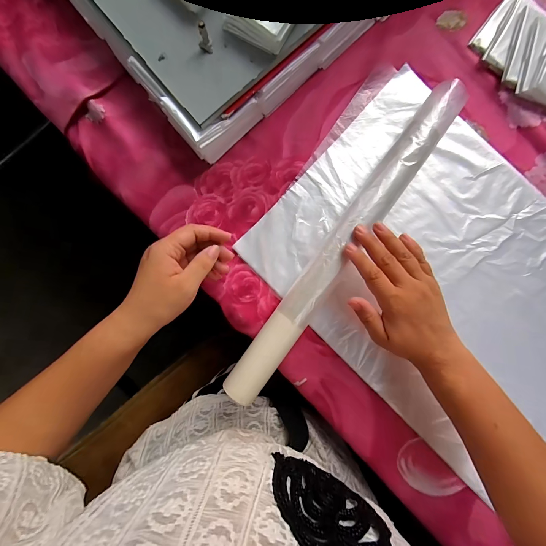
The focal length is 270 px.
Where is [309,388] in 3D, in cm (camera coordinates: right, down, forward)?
(4.5, 14.1, 32.7)

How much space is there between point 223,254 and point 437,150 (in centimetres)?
27.9

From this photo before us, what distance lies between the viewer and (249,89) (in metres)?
0.29

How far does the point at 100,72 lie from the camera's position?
333mm

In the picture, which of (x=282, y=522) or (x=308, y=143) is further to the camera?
(x=308, y=143)

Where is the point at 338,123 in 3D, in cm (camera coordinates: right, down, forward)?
(7.8, -17.9, 32.0)

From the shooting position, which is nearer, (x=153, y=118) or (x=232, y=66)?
(x=232, y=66)

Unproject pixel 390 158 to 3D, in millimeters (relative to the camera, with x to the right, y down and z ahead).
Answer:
(129, -125, 293)

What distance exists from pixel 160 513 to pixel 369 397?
0.784 ft

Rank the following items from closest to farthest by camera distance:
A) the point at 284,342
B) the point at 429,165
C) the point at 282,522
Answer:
the point at 282,522 < the point at 284,342 < the point at 429,165

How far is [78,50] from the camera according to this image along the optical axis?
0.33 meters

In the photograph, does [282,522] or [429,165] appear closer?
[282,522]

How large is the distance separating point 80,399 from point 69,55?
15.97 inches

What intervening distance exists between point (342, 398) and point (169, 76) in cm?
41.4

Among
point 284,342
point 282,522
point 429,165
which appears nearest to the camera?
point 282,522

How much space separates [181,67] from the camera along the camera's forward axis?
29.3 centimetres

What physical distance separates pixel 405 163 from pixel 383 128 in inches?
2.79

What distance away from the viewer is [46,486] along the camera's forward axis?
7.96 inches

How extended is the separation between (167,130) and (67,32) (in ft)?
0.58

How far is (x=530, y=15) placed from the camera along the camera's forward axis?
0.30m

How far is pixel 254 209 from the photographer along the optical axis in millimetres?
326

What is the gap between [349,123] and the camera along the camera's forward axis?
0.32 m

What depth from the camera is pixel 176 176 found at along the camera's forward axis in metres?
0.34
